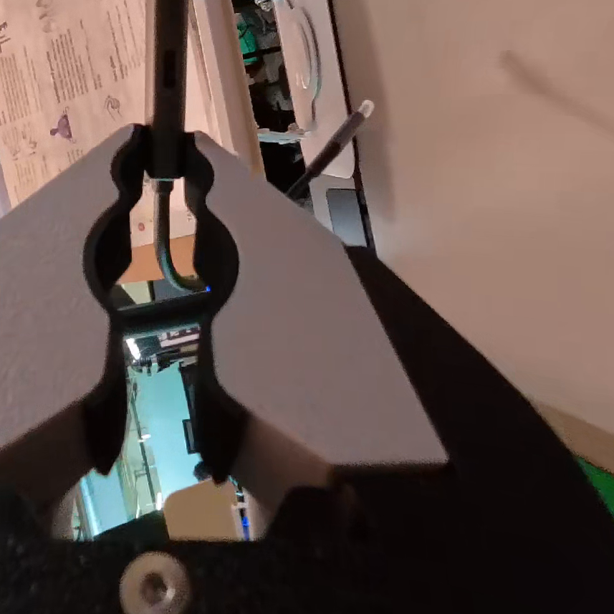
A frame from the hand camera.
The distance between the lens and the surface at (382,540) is 6.7 centimetres.
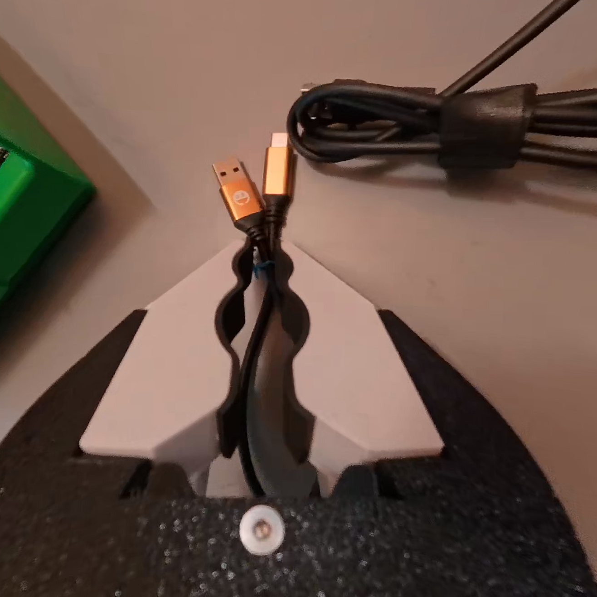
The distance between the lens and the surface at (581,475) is 13.2 centimetres.
